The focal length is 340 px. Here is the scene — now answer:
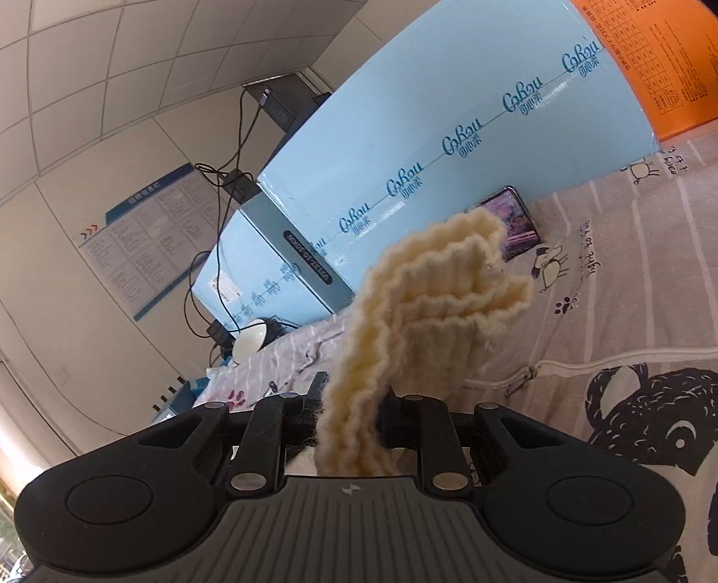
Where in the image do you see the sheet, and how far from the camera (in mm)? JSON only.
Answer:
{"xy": [635, 279], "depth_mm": 177}

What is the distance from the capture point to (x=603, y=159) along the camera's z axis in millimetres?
283

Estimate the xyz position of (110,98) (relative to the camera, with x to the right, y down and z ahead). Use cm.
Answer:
(-174.3, -139.6, 165.9)

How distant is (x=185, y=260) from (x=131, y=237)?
0.450 metres

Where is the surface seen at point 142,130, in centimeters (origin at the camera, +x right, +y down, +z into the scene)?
(-181.0, -138.2, 223.9)

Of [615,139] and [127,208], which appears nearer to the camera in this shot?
[615,139]

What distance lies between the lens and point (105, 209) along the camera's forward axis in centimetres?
191.0

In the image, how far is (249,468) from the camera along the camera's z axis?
5.9 centimetres

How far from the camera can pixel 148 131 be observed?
2275mm

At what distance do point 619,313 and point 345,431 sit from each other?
0.619ft

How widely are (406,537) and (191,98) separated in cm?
351.5

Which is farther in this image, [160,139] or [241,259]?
[160,139]

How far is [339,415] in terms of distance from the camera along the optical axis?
9.2cm

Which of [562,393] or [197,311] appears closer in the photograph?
[562,393]

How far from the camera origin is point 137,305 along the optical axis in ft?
6.254

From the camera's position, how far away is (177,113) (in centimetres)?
250.5

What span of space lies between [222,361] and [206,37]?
2.515 meters

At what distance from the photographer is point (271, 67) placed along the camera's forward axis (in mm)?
3173
